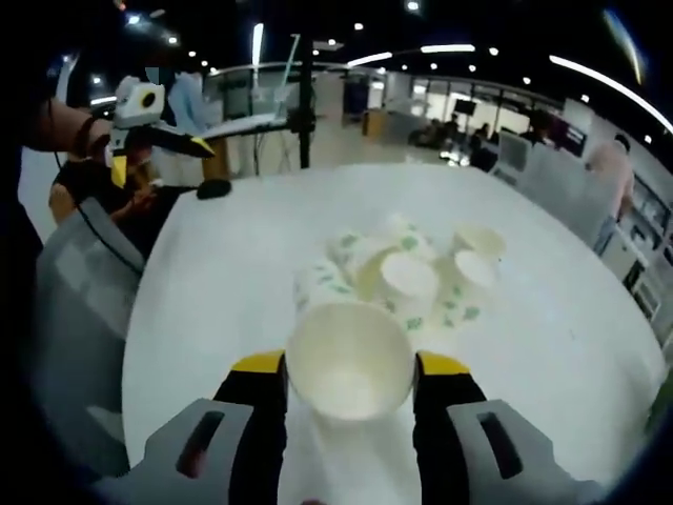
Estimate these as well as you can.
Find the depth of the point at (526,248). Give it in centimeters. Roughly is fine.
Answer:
39 centimeters
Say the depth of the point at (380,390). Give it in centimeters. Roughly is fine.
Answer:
9 centimeters
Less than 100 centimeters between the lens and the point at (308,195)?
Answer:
Yes
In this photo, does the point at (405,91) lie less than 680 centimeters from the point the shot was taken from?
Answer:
Yes
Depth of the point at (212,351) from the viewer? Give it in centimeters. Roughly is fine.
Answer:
19 centimeters
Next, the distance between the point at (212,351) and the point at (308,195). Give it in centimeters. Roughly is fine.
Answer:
38 centimeters
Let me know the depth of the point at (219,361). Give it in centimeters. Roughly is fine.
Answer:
18 centimeters
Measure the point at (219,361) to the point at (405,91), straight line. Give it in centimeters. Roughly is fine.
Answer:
583 centimeters
